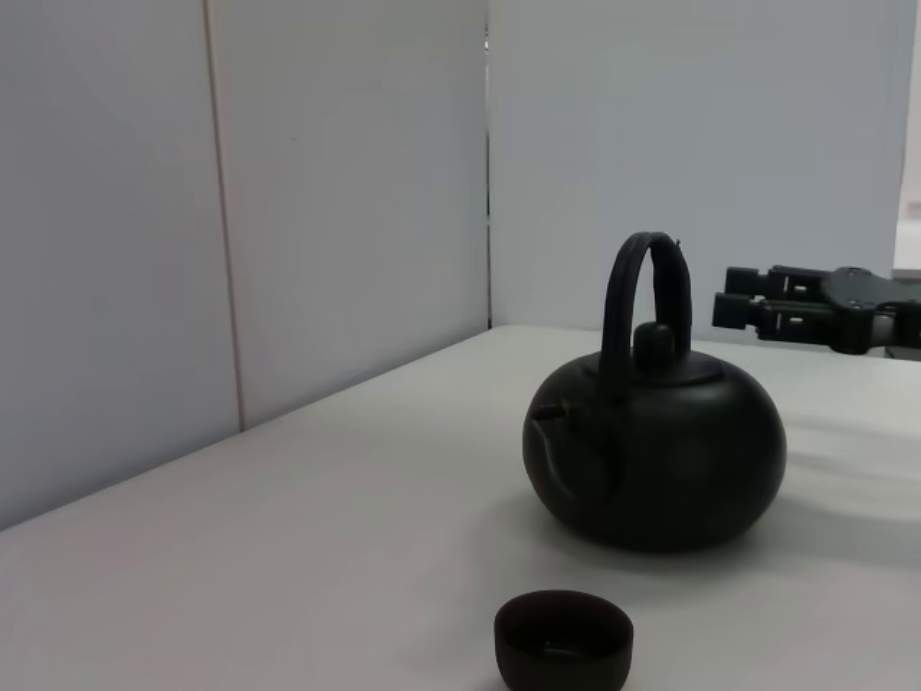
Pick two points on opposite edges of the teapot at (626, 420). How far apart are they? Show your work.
Physical size: about 11.6 cm
Endpoints: (531, 478), (726, 361)
Size in pixels = sqrt((726 - 531)^2 + (478 - 361)^2) = 227 px
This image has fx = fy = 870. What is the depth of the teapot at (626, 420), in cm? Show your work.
Distance = focal length * physical size / size in pixels = 870 * 11.6 / 227 = 44.5 cm
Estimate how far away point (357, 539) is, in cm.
47.1
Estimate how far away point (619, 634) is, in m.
0.334
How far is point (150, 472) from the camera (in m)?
0.577
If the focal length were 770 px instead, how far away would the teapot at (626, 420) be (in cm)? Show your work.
Distance = focal length * physical size / size in pixels = 770 * 11.6 / 227 = 39.3 cm
